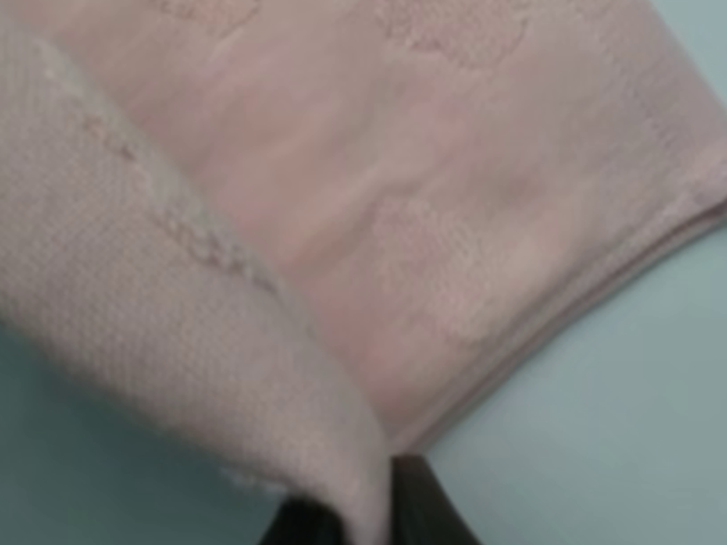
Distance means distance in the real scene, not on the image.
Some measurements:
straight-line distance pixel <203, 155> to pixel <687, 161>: 104 millimeters
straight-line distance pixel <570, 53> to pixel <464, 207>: 38 millimeters
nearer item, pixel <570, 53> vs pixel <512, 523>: pixel <570, 53>
